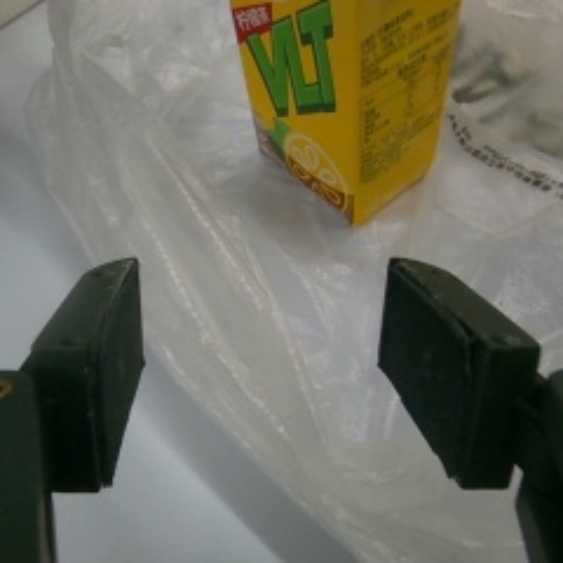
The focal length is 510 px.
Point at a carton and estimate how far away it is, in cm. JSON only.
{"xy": [348, 97], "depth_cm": 15.0}
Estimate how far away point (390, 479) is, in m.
0.133
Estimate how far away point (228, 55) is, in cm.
26.7
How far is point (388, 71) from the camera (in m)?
0.148
